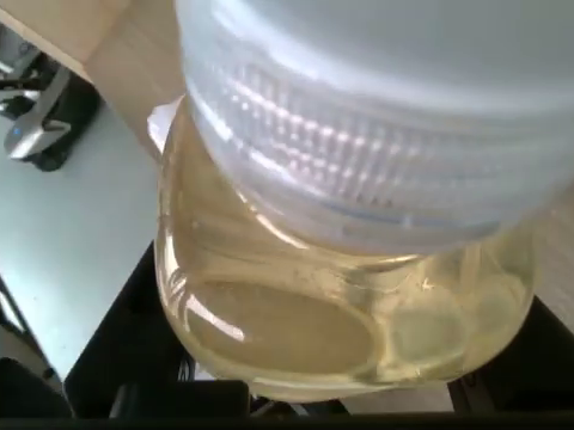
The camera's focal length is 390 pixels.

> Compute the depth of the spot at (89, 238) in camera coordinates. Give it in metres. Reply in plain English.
The estimated depth of the spot at (89, 238) from the camera is 1.70 m.
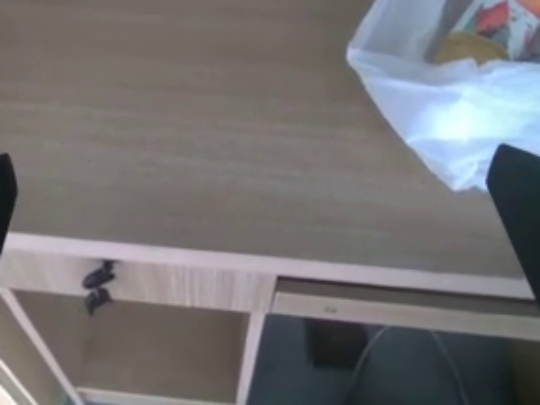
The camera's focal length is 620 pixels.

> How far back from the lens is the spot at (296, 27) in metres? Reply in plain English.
The z-distance from the camera to the spot at (296, 27) is 0.62 m.
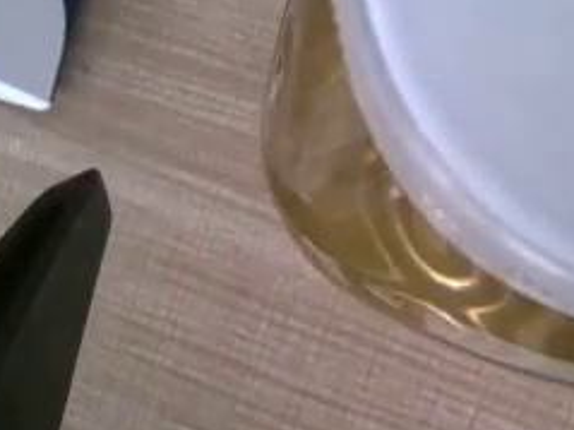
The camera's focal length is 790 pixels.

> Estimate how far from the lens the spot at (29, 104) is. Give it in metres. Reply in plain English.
The image puts the spot at (29, 104) at a depth of 0.22 m.
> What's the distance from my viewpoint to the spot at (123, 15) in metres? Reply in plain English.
Looking through the camera, the spot at (123, 15) is about 0.22 m away.
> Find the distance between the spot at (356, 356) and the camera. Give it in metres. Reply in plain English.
The camera sees the spot at (356, 356) at a depth of 0.21 m.
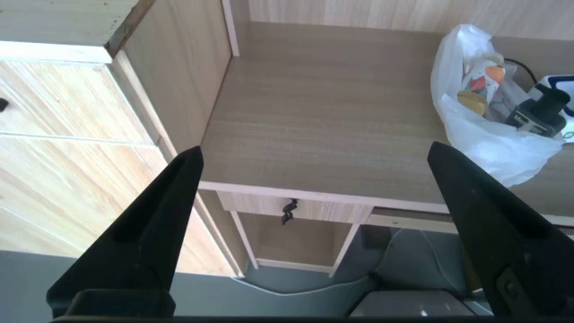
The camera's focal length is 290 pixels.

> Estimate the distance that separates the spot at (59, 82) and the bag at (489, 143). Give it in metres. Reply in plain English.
The spot at (59, 82) and the bag at (489, 143) sit about 0.54 m from each other.
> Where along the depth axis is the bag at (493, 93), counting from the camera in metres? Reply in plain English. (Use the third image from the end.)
The camera sees the bag at (493, 93) at a depth of 0.43 m.
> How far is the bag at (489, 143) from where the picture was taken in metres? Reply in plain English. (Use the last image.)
The camera is separated from the bag at (489, 143) by 0.42 m.
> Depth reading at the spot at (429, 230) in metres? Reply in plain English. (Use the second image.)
The spot at (429, 230) appears at a camera distance of 0.50 m.
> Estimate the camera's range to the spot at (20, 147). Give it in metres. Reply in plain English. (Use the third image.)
The spot at (20, 147) is at a depth of 0.23 m.
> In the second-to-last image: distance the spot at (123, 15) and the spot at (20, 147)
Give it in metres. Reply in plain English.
Going straight from the spot at (123, 15) to the spot at (20, 147) covers 0.05 m.
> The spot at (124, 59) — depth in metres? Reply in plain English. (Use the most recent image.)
As far as I can tell, the spot at (124, 59) is 0.29 m from the camera.
